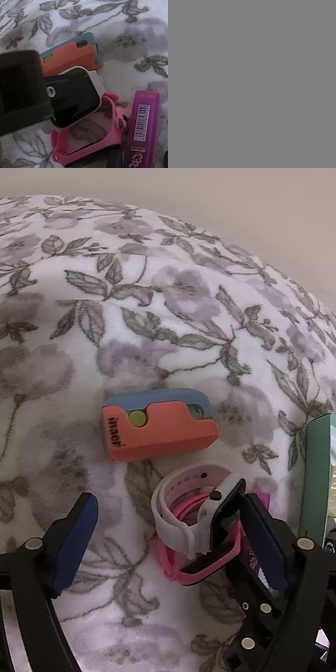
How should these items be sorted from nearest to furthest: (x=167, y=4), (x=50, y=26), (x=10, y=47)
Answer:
(x=167, y=4) → (x=50, y=26) → (x=10, y=47)

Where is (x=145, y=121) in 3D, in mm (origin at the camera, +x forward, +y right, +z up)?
(118, 42, -26)

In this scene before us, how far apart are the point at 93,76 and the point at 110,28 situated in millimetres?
84

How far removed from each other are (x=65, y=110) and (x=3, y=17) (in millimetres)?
343

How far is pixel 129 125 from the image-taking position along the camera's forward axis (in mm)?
130

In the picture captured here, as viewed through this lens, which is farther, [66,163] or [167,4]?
[167,4]

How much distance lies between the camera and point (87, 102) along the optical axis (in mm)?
116

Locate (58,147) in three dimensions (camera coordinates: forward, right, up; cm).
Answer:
(13.5, -2.2, -4.8)

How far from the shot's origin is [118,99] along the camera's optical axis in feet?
0.481

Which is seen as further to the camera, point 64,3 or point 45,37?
point 64,3

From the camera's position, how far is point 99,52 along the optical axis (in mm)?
179

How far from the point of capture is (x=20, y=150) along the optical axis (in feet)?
0.563

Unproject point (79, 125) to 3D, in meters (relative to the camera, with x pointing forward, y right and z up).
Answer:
(0.152, -0.005, -0.035)

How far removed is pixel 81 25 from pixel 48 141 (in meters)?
0.134

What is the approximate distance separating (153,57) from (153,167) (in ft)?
0.306

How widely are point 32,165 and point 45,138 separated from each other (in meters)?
0.029

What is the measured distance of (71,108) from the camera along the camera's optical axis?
116 mm

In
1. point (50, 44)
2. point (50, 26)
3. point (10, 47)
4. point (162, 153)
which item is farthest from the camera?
point (10, 47)

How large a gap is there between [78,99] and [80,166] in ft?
0.178

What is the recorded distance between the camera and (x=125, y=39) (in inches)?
6.80

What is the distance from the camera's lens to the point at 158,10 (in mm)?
175

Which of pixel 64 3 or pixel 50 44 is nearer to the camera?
pixel 50 44

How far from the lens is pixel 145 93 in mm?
129
